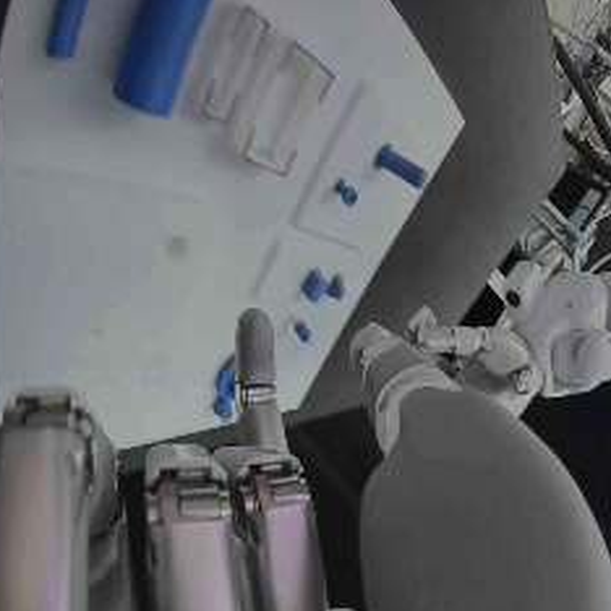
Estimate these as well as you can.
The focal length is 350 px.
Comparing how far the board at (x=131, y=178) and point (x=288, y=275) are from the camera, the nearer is the board at (x=131, y=178).
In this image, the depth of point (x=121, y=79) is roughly 15.3 cm.
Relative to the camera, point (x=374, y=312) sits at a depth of 49.4 cm.
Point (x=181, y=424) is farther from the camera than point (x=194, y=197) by 12.2 cm.
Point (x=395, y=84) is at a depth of 28.0 cm.
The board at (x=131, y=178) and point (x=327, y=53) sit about 14.5 cm from each other.
